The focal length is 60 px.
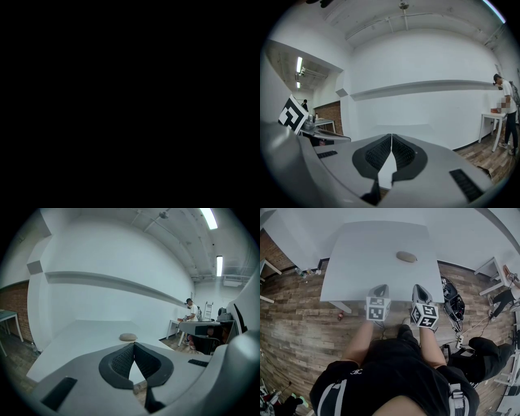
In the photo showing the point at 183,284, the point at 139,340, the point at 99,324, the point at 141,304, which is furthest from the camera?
the point at 183,284

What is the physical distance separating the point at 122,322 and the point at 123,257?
1239 mm

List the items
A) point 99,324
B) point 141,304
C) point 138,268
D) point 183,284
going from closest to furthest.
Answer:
point 99,324 < point 138,268 < point 141,304 < point 183,284

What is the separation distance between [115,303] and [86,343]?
0.838 metres

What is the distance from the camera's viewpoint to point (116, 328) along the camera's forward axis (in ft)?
2.860

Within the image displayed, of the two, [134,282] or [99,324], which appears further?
[134,282]

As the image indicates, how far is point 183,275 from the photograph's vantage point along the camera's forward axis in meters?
2.008

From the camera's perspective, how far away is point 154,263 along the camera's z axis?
48.24 inches

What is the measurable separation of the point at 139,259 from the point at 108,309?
3.984ft

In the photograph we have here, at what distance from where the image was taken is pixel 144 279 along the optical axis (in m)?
1.168

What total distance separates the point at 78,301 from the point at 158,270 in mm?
1861

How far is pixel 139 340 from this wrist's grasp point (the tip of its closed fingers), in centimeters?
58.0

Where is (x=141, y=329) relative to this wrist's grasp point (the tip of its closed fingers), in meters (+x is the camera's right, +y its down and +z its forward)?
(0.133, 0.220, 0.826)

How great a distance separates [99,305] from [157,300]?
145.0 centimetres

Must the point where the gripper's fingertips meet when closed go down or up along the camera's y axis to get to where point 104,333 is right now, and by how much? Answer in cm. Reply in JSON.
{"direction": "down", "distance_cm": 20.5}

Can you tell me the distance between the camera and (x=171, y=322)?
219.3cm

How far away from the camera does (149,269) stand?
1184 millimetres

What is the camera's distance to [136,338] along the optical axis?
25.62 inches

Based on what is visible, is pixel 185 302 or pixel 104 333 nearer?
pixel 104 333

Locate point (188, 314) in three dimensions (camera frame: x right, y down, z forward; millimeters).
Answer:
(3672, 209, 3172)

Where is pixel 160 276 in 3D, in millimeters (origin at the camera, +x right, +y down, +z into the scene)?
(709, -886, 1356)

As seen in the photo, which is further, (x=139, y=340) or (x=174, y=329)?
(x=174, y=329)

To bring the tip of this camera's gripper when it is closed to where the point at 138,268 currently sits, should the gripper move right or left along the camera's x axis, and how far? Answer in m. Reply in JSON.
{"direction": "right", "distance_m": 0.113}

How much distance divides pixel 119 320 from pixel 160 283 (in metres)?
1.345

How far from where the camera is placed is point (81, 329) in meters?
0.648

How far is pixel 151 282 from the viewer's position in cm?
126.2

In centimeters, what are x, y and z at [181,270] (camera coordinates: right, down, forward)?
(209.5, -174.0, 188.6)
